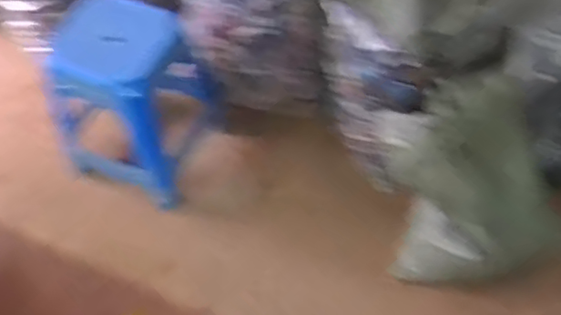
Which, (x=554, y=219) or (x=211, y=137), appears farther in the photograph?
(x=211, y=137)

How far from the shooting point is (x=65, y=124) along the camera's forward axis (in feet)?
5.33

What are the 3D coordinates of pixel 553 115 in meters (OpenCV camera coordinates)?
(0.678, -0.105, 1.530)

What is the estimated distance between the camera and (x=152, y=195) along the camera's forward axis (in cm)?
157.3

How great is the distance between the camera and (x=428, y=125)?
4.447 feet

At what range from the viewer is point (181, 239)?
5.192 ft

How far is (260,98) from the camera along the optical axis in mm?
1703

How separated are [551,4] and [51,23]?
4.608 feet

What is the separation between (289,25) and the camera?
61.95 inches

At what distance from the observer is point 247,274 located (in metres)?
1.52

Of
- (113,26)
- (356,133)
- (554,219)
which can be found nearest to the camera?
(113,26)

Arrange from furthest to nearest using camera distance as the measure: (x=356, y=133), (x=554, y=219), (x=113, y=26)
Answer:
(x=356, y=133)
(x=554, y=219)
(x=113, y=26)

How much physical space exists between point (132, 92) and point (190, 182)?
0.40 meters

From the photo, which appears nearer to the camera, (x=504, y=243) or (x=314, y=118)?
(x=504, y=243)

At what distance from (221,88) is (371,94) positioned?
0.41m

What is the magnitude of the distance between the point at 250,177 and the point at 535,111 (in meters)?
0.75

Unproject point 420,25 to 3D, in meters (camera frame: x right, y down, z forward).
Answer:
(0.296, -0.281, 1.297)

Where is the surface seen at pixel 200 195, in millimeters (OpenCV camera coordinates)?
(-216, 102, 1641)

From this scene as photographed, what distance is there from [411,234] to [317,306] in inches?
11.30

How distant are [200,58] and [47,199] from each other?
58.3cm

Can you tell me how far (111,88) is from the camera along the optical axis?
1.33 m

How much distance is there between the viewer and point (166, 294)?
1.52 metres
